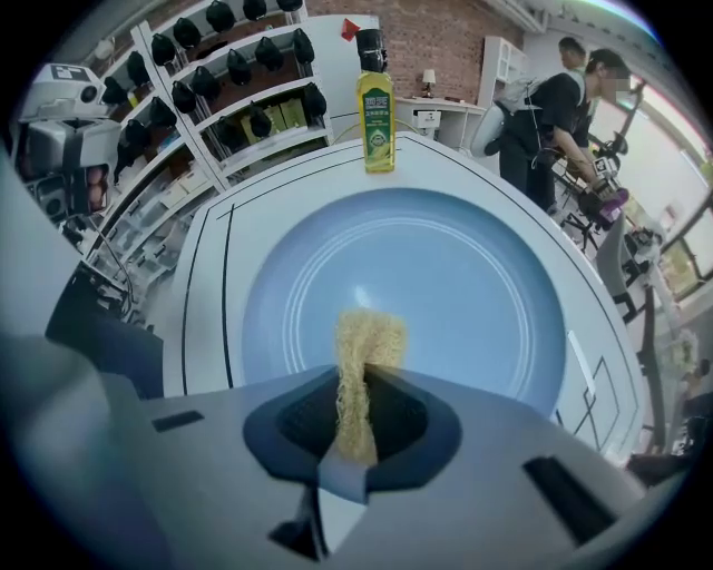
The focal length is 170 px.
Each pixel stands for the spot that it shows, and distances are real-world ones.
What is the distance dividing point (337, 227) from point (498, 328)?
175 millimetres

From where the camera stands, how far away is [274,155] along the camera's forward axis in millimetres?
1496

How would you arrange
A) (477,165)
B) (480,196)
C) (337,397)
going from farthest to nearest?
(477,165)
(480,196)
(337,397)

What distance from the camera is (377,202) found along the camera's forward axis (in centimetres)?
16.9

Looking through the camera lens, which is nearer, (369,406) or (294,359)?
(369,406)

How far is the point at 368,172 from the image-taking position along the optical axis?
0.25 meters

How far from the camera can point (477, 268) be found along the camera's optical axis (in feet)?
0.44

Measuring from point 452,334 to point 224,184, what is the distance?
1.76 m

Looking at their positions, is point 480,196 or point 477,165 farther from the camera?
point 477,165

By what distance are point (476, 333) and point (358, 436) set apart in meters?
0.11

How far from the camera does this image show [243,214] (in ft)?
0.81

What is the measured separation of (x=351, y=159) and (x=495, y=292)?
327mm

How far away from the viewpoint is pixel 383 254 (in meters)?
0.16

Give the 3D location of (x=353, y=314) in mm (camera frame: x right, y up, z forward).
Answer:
(-1, -23, 115)

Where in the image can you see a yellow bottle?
(377, 125)

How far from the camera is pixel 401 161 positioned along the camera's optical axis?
0.26 m

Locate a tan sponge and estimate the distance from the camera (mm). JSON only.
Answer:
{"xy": [353, 384], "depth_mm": 87}

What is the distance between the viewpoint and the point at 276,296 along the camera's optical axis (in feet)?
0.46

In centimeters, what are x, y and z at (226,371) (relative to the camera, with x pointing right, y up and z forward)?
(-12.4, -8.6, 12.6)
